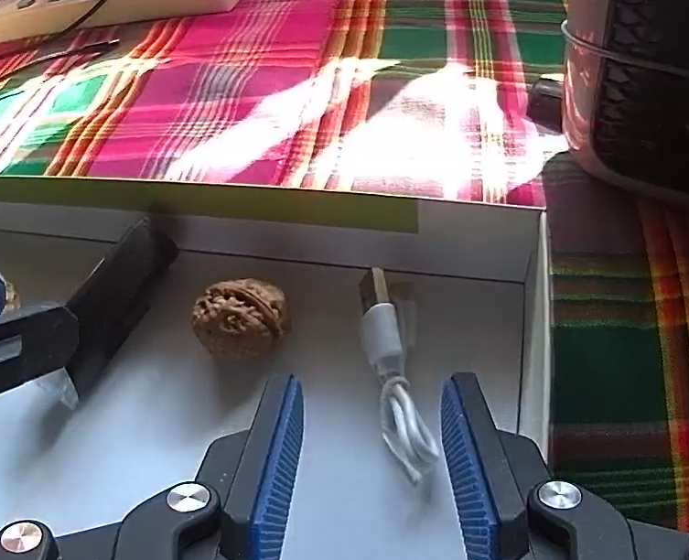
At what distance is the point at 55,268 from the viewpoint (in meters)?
0.211

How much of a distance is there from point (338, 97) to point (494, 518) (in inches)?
8.73

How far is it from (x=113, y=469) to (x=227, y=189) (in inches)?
3.78

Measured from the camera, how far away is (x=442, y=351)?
0.553 ft

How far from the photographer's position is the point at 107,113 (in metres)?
0.278

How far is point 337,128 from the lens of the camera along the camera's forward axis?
24.4cm

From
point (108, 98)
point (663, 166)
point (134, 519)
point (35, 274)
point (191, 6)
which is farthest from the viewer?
point (191, 6)

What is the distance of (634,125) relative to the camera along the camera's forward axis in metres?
0.168

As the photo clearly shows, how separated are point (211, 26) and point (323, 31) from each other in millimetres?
79

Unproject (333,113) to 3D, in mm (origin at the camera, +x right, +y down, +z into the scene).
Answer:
(-5, -76, 251)

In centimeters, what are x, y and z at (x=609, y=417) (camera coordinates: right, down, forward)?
(7.8, 4.2, 15.0)

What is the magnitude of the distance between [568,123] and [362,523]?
0.521 feet

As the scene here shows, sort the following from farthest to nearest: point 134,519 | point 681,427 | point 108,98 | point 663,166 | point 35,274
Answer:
point 108,98
point 35,274
point 663,166
point 681,427
point 134,519

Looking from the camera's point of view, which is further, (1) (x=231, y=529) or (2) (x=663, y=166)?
(2) (x=663, y=166)

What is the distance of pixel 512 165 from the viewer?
0.217 m

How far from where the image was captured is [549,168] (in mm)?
213

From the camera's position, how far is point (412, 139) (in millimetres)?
233

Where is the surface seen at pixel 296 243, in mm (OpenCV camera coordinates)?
(-16, -12, 188)

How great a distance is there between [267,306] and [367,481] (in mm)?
57

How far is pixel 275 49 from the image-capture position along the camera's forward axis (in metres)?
0.297

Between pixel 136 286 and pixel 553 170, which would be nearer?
pixel 136 286

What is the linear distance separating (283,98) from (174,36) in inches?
4.84

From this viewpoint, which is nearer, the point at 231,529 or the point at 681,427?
the point at 231,529
